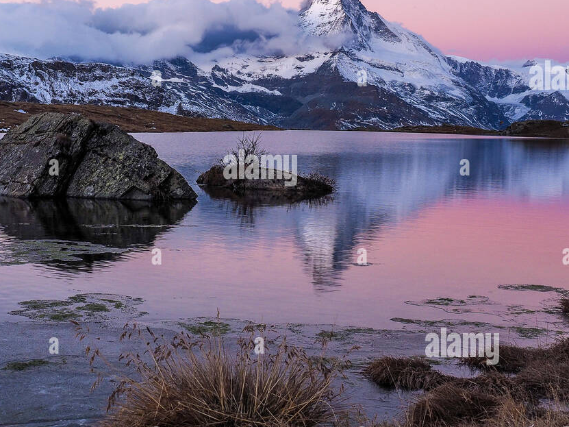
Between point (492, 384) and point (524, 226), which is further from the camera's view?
point (524, 226)

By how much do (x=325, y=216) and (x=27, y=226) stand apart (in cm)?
1547

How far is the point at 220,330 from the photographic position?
16.2m

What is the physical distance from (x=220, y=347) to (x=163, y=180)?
111ft

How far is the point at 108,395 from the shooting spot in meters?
12.0

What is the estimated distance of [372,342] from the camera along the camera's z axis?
52.5 feet

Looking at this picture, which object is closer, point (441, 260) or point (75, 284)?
point (75, 284)

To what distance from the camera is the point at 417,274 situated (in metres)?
24.5

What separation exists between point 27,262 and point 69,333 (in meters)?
9.21

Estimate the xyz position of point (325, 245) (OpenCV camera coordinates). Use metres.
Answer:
(1.69, 1.30, 29.74)

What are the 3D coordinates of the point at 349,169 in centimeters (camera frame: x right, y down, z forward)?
(676, -457, 7514)

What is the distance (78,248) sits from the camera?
27107 mm

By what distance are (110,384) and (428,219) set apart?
2883cm

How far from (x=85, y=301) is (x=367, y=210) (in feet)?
84.7

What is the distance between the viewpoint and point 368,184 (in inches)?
2325

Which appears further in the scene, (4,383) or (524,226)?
(524,226)

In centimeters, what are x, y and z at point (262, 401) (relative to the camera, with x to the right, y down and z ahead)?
(-30, 257, 986)

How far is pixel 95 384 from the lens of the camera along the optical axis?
1039 centimetres

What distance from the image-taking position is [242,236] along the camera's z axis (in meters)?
31.5

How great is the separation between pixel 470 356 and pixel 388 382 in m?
2.62

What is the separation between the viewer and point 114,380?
12556 mm

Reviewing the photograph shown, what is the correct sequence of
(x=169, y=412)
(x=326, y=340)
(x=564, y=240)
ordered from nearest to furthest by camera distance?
(x=169, y=412) < (x=326, y=340) < (x=564, y=240)

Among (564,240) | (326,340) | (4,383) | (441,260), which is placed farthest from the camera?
(564,240)
